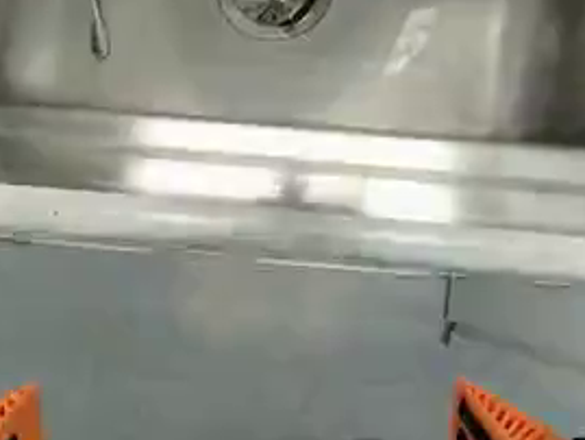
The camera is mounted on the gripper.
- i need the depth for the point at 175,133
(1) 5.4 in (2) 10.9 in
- 2
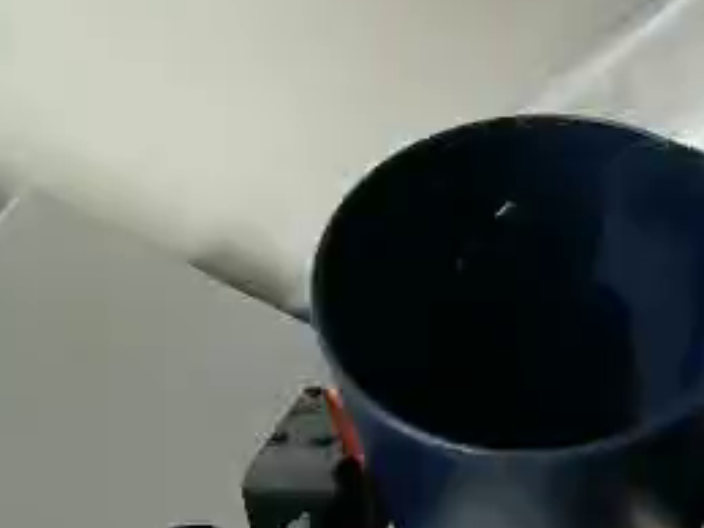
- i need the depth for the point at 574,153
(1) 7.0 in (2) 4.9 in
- 2
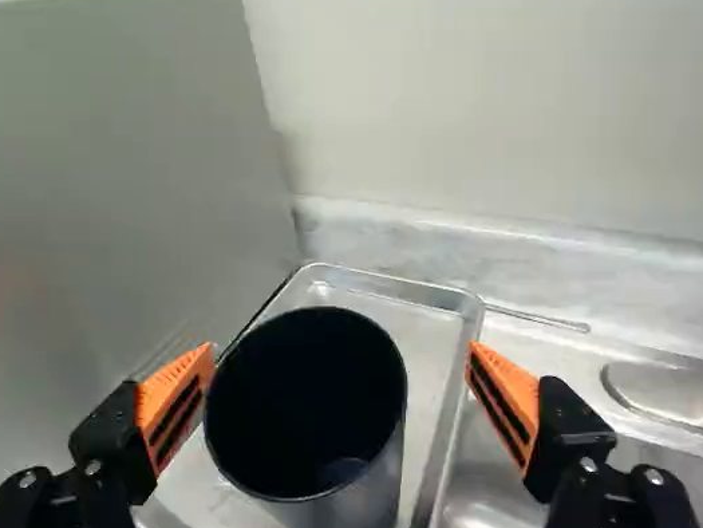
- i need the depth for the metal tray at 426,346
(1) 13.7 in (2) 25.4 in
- 1
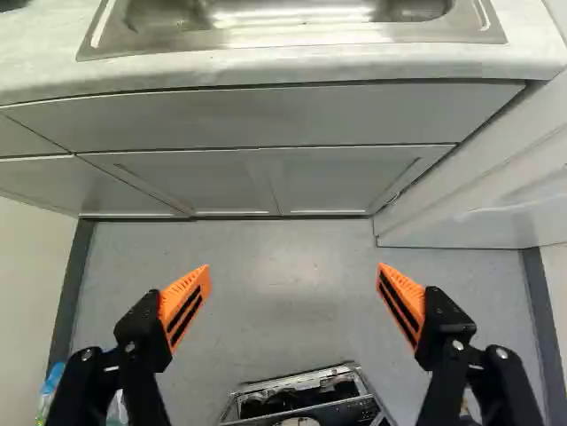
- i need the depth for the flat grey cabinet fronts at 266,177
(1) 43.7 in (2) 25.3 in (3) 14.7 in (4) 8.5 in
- 2
